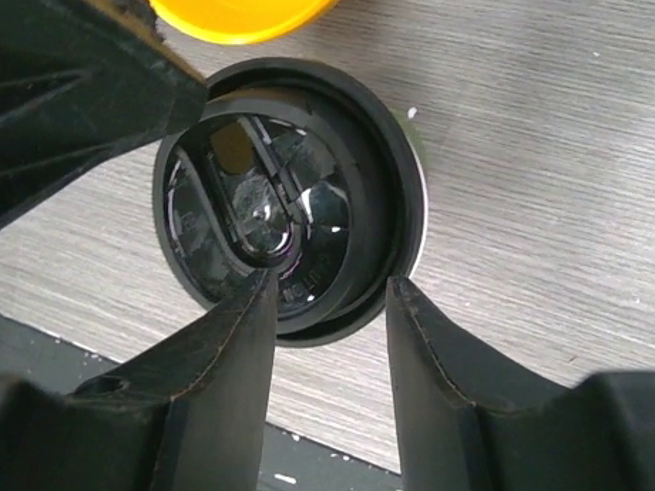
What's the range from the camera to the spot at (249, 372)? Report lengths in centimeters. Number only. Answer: 11.0
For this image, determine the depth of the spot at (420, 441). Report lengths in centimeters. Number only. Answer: 9.3
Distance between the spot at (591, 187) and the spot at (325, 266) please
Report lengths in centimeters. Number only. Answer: 15.2
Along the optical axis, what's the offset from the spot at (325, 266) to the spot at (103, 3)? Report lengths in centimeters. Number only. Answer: -6.0
